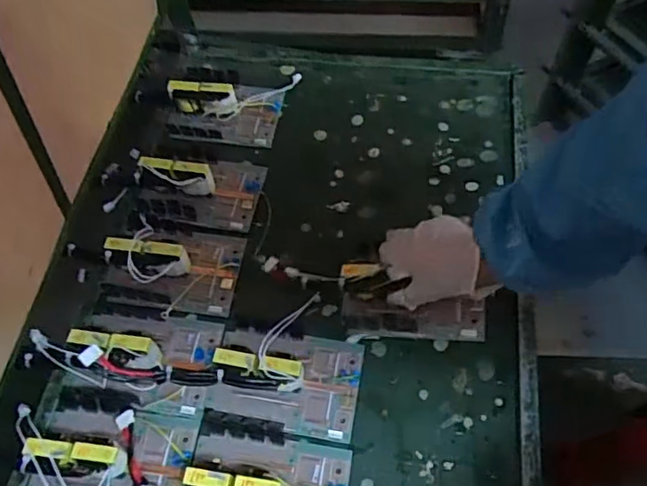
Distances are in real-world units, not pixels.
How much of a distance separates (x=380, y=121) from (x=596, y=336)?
53.9 centimetres

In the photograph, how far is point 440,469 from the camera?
59.1 cm

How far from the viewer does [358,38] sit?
126.3 centimetres

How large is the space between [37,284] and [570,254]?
0.504 m

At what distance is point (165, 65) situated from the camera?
136.8 cm

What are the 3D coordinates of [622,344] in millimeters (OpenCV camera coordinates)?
(515, 175, 973)

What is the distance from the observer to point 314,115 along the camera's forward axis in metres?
0.847

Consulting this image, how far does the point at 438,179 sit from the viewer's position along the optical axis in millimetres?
771

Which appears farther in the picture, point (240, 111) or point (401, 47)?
point (401, 47)

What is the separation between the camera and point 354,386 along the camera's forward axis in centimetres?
63.5

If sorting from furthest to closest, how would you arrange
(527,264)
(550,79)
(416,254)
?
1. (550,79)
2. (416,254)
3. (527,264)

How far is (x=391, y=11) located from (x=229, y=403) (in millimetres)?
935

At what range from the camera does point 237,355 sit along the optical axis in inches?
23.97

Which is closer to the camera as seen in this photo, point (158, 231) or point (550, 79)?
point (158, 231)

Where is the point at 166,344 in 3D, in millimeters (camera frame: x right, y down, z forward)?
(-187, 120, 671)

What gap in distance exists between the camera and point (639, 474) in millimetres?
854

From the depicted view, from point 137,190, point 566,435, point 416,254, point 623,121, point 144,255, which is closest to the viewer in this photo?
point 623,121

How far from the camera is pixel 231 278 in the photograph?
71.3 cm

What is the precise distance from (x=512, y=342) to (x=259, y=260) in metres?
0.322

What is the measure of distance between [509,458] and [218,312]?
0.367 meters

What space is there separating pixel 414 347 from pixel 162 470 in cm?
30.6

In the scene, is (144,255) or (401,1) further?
(401,1)

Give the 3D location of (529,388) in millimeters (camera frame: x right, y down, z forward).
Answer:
(223, 157, 613)
